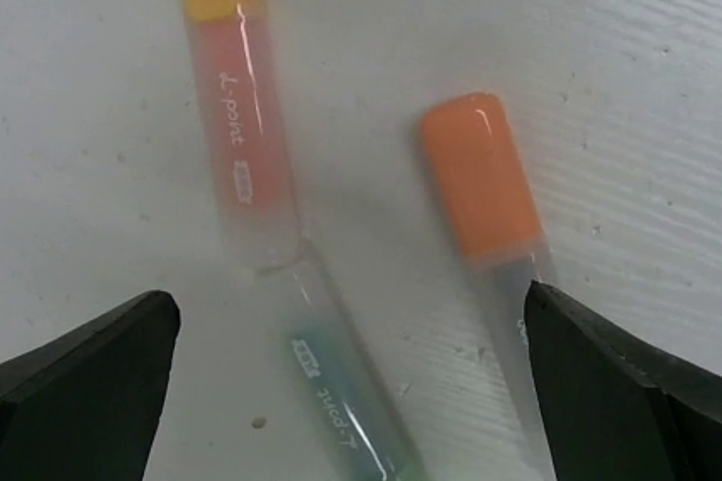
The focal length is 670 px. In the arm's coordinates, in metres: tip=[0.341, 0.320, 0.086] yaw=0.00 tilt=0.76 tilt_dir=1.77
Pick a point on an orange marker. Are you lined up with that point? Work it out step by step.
Orange marker: at (468, 144)
Going straight down, the gripper lands at: (392, 254)
Error right in the image ≈ 0.024 m
Error up in the image ≈ 0.033 m
Image right, in the arm's axes = (cos(yaw), sin(yaw)) = (cos(0.00), sin(0.00)) = (1.000, 0.000)
Image up, in the arm's axes = (-sin(yaw), cos(yaw)) = (0.000, 1.000)
Move = error right * image right + error up * image up = 0.024 * (1.000, 0.000) + 0.033 * (0.000, 1.000) = (0.024, 0.033) m
Target = tip + move = (0.341, 0.320) + (0.024, 0.033) = (0.365, 0.353) m
Distance to move = sqrt(0.024^2 + 0.033^2) = 0.041 m
Lined up (within 0.02 m)? 0.041 >= 0.02, so no
